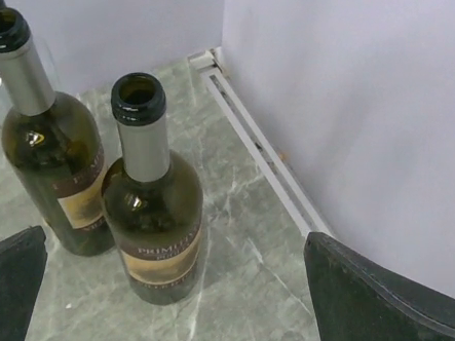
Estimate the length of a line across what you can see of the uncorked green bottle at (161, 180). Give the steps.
Physical size: about 6.6 cm
Edges: (104, 180), (199, 180)
Size in the image = 199 - 104 = 95 px
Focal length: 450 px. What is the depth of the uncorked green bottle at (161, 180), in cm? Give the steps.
Distance = focal length * physical size / size in the image = 450 * 6.6 / 95 = 31.3 cm
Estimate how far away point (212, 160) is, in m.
0.552
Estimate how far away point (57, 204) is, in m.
0.371
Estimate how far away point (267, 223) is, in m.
0.510
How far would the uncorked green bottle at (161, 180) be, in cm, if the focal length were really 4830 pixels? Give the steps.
Distance = focal length * physical size / size in the image = 4830 * 6.6 / 95 = 335.6 cm
